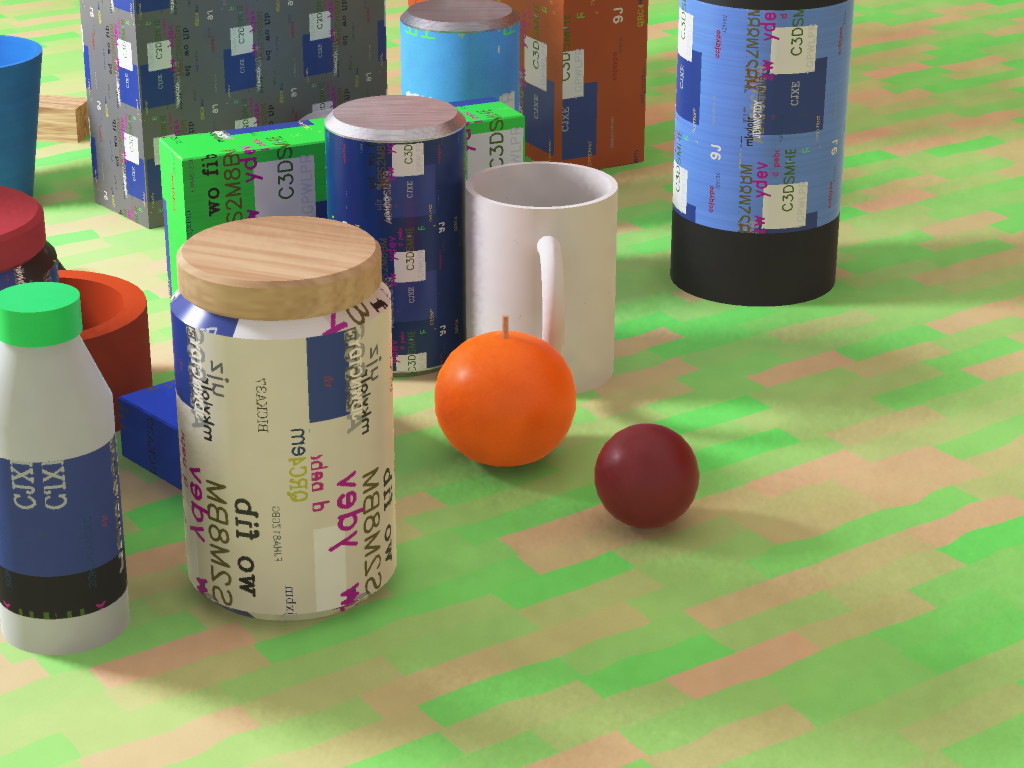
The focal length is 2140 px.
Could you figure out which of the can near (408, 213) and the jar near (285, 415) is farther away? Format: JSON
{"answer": "can"}
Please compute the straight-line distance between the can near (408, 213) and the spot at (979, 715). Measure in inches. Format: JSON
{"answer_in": 14.6}
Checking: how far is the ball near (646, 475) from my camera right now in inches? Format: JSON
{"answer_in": 33.4}
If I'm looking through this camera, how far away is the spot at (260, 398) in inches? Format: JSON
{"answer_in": 30.0}
